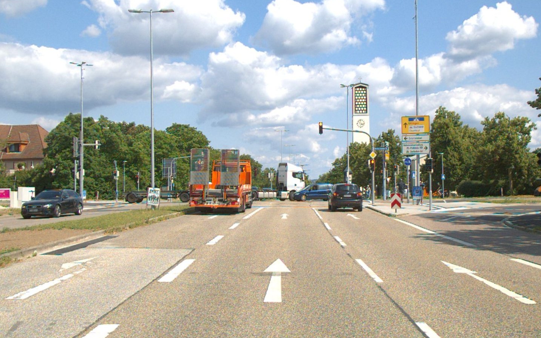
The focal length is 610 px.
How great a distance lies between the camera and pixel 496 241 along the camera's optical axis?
17.3 metres

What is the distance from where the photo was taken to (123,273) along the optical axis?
35.0ft

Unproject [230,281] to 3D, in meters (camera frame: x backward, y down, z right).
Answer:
(-9.71, 1.71, -0.63)

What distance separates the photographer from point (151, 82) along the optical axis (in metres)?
32.5

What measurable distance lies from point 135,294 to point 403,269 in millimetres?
5074

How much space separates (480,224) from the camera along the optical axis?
24.3 metres

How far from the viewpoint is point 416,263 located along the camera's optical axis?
12164 millimetres

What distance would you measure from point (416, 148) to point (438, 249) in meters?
28.0

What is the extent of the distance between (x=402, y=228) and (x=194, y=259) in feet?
37.3

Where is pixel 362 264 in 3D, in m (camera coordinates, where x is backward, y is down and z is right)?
(-11.91, 1.81, 1.81)

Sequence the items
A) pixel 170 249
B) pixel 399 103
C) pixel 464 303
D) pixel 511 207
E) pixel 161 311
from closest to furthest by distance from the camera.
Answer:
pixel 161 311 < pixel 464 303 < pixel 170 249 < pixel 511 207 < pixel 399 103

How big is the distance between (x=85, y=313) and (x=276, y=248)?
26.6 ft

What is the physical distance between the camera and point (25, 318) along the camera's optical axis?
7.06m

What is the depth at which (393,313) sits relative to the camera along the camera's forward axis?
24.2 ft

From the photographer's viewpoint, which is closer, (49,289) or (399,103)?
(49,289)

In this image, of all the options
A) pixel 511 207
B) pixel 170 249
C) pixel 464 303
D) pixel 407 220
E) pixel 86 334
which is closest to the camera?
pixel 86 334

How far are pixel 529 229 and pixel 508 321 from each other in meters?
15.6

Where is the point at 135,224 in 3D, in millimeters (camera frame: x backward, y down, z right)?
(-21851, 1878, -4758)

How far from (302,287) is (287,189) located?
5494cm

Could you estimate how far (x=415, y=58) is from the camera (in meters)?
42.1

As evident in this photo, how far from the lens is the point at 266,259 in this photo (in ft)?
41.8

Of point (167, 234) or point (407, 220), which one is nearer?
point (167, 234)

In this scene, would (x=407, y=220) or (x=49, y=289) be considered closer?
(x=49, y=289)
